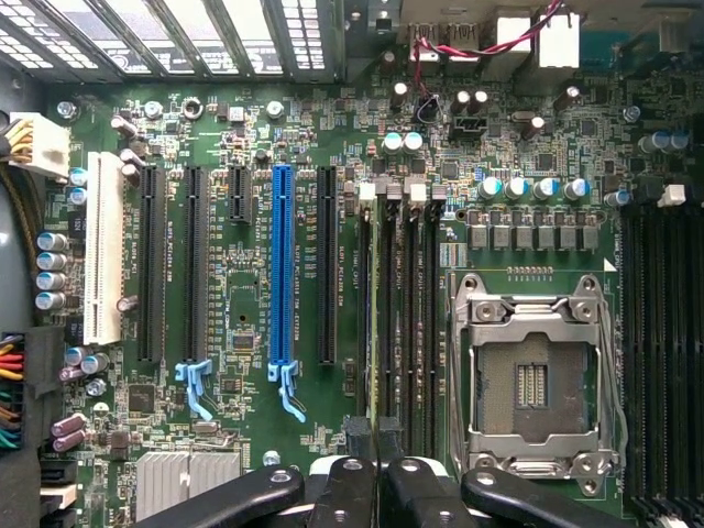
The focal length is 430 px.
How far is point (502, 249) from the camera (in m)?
0.204
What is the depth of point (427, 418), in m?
0.199
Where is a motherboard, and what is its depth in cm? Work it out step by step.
Location: (292, 261)
Endpoints: (37, 303), (621, 292)
Apparent span = √((621 - 37)² + (303 - 292)²) = 584 px
Actual span ≈ 27.2 cm
Depth = focal length × actual span / apparent span = 430 × 27.2 / 584 = 20.0 cm
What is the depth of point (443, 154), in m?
0.206
